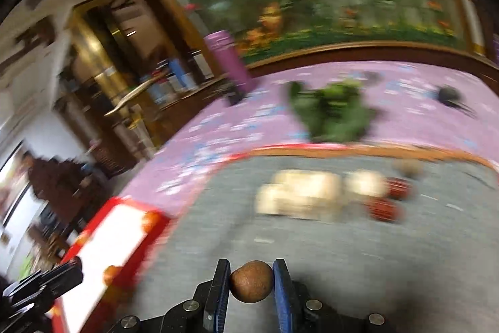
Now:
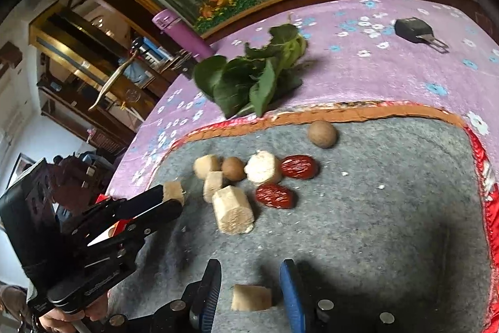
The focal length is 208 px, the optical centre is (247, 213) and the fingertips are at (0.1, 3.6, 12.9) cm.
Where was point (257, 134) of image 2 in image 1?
[341, 159]
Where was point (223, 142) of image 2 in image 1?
[301, 161]
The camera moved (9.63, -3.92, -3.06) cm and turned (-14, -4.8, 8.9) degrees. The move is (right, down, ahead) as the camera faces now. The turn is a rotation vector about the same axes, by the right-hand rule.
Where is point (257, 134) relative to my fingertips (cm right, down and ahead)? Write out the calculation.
In image 1: (341, 159)
Lens distortion: too large to triangulate
Depth ≈ 19.9 cm
Right of the camera ≈ 1.0 cm
Down from the camera ≈ -8.1 cm
From the fingertips = (right, down, depth) - fingertips = (1.0, -8.1, 19.9) - (0.1, 3.6, 12.9) = (0.9, -11.7, 7.0) cm
Between the fingers? no
